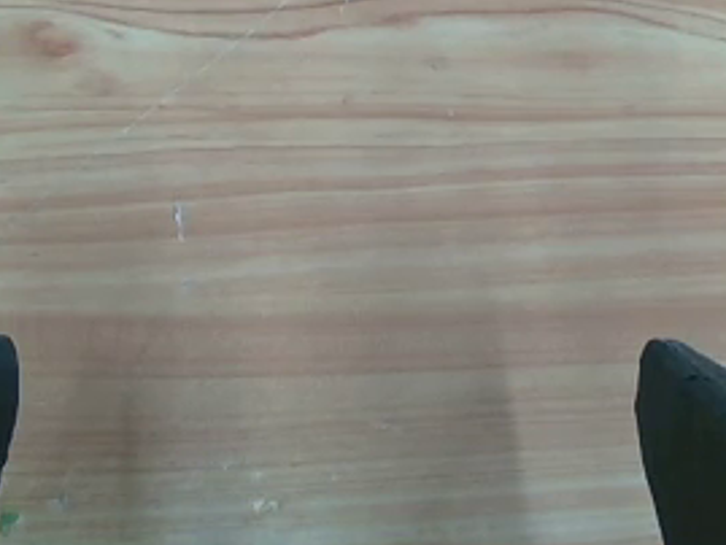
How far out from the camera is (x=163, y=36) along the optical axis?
0.206m

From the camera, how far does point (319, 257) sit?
19.9 centimetres

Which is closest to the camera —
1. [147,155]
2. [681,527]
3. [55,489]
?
[681,527]

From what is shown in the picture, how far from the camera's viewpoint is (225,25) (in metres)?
0.210

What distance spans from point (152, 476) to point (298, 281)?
44 mm

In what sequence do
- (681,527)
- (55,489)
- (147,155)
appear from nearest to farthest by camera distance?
(681,527) < (55,489) < (147,155)

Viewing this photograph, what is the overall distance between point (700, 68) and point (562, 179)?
4.7 cm

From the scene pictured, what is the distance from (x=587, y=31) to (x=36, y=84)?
118mm

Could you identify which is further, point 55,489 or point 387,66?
point 387,66

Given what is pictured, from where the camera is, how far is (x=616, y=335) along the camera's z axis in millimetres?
209

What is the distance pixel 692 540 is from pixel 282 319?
0.089 metres

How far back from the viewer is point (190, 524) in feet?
0.589

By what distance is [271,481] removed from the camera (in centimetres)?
18.5

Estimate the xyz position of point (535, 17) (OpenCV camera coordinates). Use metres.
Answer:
(0.038, -0.056, 0.228)

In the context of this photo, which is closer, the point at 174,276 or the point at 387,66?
the point at 174,276

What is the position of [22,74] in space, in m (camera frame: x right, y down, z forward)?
(-0.064, -0.038, 0.197)

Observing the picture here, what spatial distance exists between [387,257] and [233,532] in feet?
0.192

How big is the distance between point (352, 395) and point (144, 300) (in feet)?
0.135

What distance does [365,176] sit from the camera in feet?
0.679

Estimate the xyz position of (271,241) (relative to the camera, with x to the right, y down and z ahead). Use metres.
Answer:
(-0.017, -0.006, 0.198)

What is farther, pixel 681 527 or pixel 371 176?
pixel 371 176

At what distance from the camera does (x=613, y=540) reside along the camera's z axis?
19.6cm

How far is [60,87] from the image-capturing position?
19.7 cm
